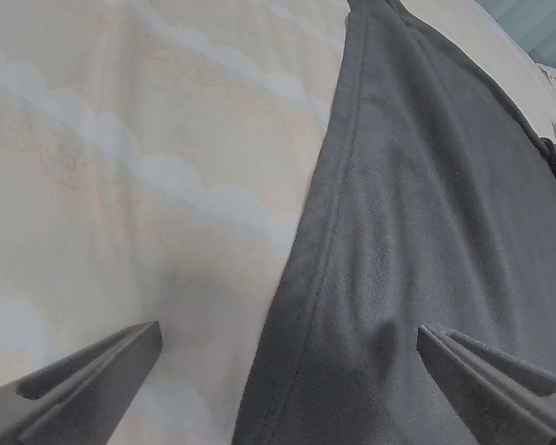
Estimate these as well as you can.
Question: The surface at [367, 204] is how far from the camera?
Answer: Estimated at 13.4 cm.

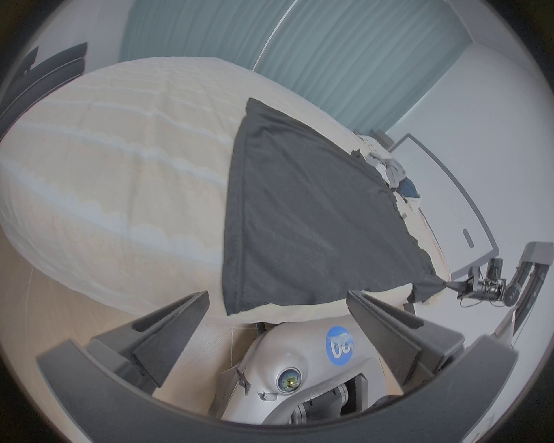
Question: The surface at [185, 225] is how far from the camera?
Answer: Estimated at 10.3 cm.

